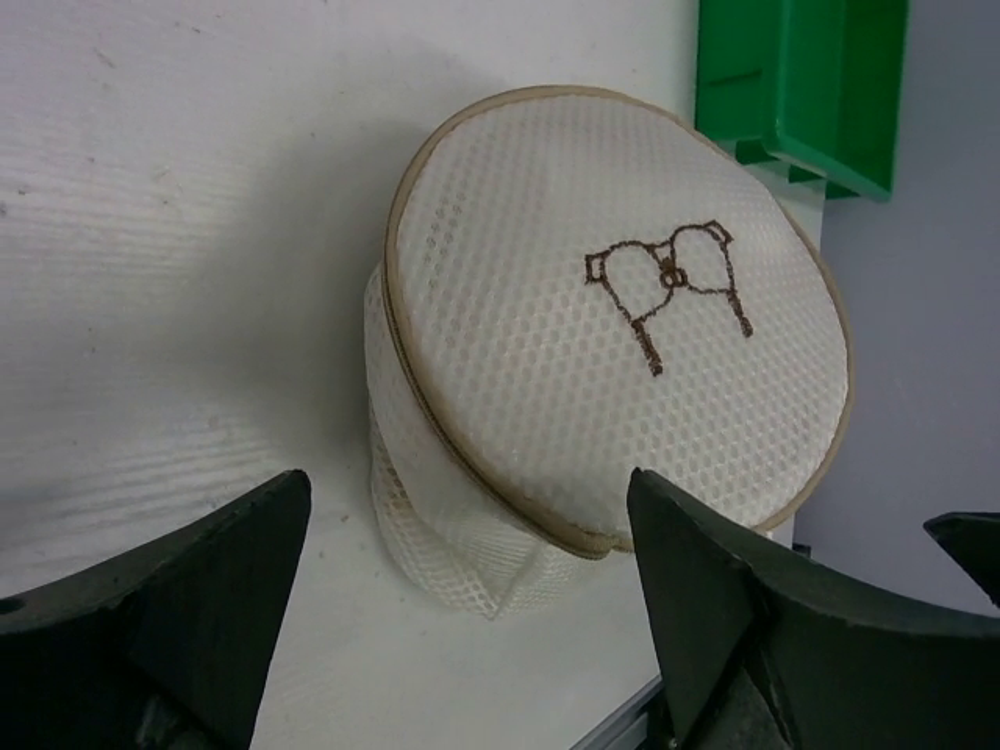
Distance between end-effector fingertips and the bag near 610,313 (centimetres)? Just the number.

6.0

